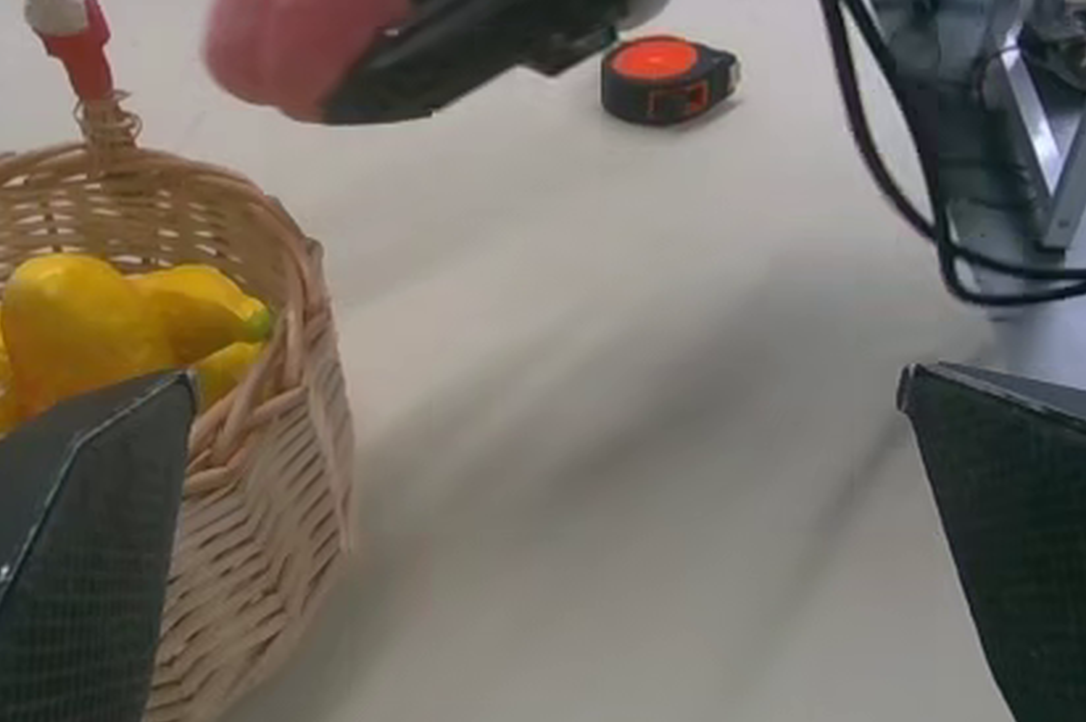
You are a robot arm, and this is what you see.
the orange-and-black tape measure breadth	2.9 inches.
